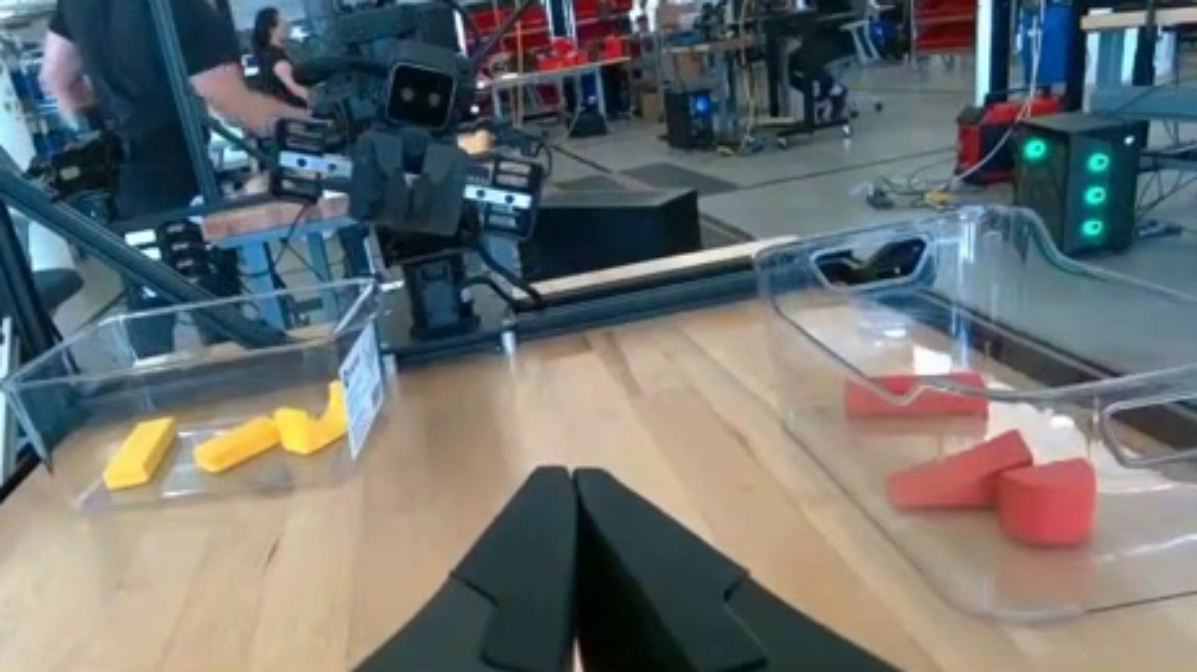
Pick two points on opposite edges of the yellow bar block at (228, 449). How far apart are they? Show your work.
Actual size ~ 5.8 cm
Edge pixels: (200, 463), (275, 428)
Size in pixels = sqrt((275 - 200)**2 + (463 - 428)**2) = 83 px
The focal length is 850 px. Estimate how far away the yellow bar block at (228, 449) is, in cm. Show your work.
Depth = focal length * actual size / size in pixels = 850 * 5.8 / 83 = 59.4 cm
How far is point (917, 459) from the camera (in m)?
0.463
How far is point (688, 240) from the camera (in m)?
2.729
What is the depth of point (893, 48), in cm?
528.9
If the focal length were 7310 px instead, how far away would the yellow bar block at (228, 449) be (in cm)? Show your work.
Depth = focal length * actual size / size in pixels = 7310 * 5.8 / 83 = 510.8 cm
